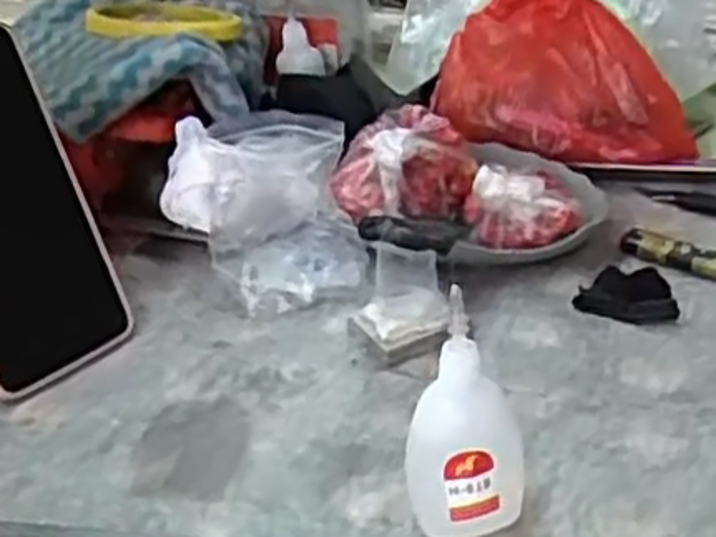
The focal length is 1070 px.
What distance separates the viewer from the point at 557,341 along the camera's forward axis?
0.522m

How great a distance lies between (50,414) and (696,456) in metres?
0.289

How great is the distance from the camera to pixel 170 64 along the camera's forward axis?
611mm

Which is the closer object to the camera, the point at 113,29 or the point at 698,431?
the point at 698,431

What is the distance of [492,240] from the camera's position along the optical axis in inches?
23.32

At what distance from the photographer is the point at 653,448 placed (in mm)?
446

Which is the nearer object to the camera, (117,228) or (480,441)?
(480,441)

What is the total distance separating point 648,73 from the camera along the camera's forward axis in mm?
644

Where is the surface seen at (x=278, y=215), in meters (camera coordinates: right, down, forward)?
(-0.042, -0.029, 0.588)

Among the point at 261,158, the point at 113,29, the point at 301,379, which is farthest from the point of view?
the point at 113,29

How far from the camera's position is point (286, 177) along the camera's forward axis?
58.6cm

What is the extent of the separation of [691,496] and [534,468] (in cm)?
6.5

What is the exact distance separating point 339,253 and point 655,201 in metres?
0.201

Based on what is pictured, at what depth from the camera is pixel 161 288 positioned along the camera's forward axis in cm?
59.0

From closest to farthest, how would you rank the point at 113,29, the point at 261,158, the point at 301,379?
the point at 301,379 → the point at 261,158 → the point at 113,29

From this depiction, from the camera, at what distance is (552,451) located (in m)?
0.450

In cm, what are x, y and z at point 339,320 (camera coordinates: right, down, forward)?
(-0.9, 2.7, 55.4)

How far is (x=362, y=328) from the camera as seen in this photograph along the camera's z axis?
534mm

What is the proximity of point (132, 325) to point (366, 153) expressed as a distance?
0.156 meters

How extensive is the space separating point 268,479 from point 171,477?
0.134ft

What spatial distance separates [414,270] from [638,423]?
0.479 feet

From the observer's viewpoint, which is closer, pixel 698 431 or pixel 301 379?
pixel 698 431

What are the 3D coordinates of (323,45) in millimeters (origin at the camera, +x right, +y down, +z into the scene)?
(-23, -154, 745)
